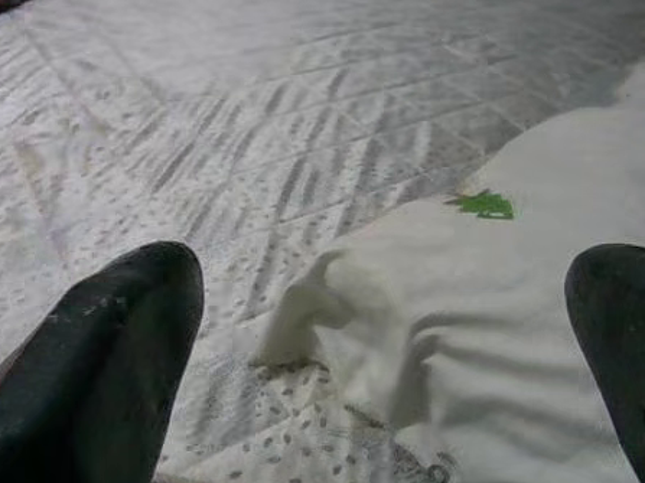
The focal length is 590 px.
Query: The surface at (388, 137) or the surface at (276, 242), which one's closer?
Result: the surface at (276, 242)
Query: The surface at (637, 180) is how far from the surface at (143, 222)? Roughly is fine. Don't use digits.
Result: eighteen inches
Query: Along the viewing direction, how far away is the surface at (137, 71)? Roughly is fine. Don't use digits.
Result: thirty-four inches
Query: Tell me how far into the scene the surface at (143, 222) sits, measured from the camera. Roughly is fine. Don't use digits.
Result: twenty-four inches
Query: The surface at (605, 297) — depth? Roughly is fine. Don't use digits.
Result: three inches
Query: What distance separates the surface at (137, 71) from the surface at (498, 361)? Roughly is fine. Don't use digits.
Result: twenty-eight inches
